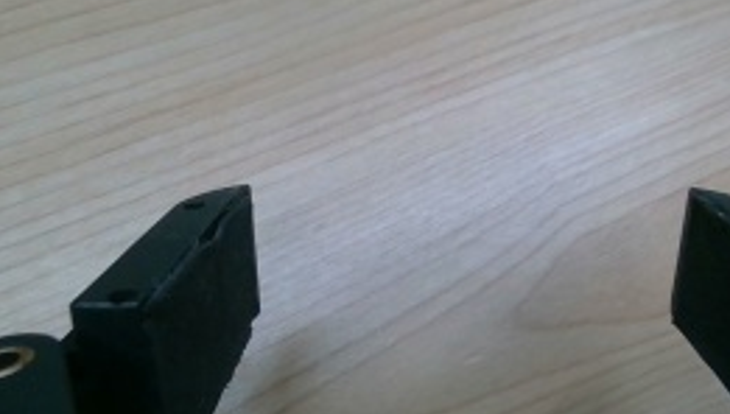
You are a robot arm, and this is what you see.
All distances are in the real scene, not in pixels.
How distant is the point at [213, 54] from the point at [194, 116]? 19 mm
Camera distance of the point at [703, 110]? 141 mm
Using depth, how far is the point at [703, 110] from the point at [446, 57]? 64 mm
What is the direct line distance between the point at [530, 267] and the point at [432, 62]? 58 mm
